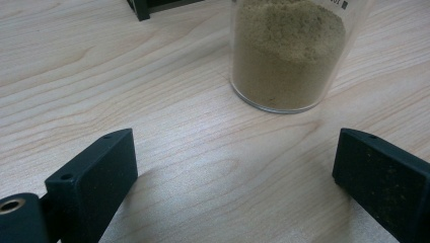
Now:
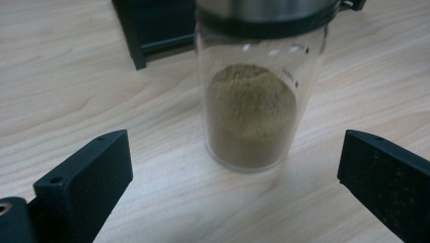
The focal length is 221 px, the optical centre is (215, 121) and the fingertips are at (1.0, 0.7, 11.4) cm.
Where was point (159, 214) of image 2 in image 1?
[190, 161]
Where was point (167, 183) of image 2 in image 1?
[194, 129]
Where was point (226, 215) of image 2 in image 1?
[269, 158]
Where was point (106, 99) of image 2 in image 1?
[109, 50]
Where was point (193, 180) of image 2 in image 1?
[223, 125]
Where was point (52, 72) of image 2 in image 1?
[39, 25]
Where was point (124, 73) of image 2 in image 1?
[125, 24]
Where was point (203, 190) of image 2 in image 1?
[237, 135]
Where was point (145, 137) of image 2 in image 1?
[159, 84]
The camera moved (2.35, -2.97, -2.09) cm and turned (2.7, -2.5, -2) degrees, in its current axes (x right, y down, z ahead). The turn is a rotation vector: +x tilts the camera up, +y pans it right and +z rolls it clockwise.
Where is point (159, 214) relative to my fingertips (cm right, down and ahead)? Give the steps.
Same point in image 1: (190, 161)
Lens distortion: small
Without the rotation = (190, 161) rotated by (-2.7, 2.5, 2) degrees = (198, 171)
Shift in y = 171 - 214 = -43 px
Pixels from centre = 171 - 121 = 50 px
Depth = (focal length * move down - pixels from centre * move ahead) / shift = (221 * (-2.97) - 50 * (-2.09)) / (-43) = (-656.37 - (-104.5)) / (-43) = -551.87 / (-43) = 12.8 cm
Right of the camera = (x - centre x) * depth / focal length = (159 - 215) * 12.8 / 221 = -3.2 cm
Down from the camera = (y - centre y) * depth / focal length = (214 - 121) * 12.8 / 221 = 5.4 cm
From the fingertips = (right, down, depth) - fingertips = (-3.2, 5.4, 12.8) - (1.0, 0.7, 11.4) = (-4.2, 4.7, 1.4) cm
Would the fingertips close on that exact spot? no
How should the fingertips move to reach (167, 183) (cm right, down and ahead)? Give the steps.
Same point in image 1: (194, 129)
Lens distortion: small
Without the rotation = (194, 129) rotated by (-2.7, 2.5, 2) degrees = (203, 139)
Shift in y = 139 - 183 = -44 px
Pixels from centre = 139 - 121 = 18 px
Depth = (focal length * move down - pixels from centre * move ahead) / shift = (221 * (-2.97) - 18 * (-2.09)) / (-44) = (-656.37 - (-37.62)) / (-44) = -618.75 / (-44) = 14.1 cm
Right of the camera = (x - centre x) * depth / focal length = (167 - 215) * 14.1 / 221 = -3.1 cm
Down from the camera = (y - centre y) * depth / focal length = (183 - 121) * 14.1 / 221 = 4.0 cm
From the fingertips = (right, down, depth) - fingertips = (-3.1, 4.0, 14.1) - (1.0, 0.7, 11.4) = (-4.1, 3.3, 2.7) cm
Would the fingertips close on that exact spot? no
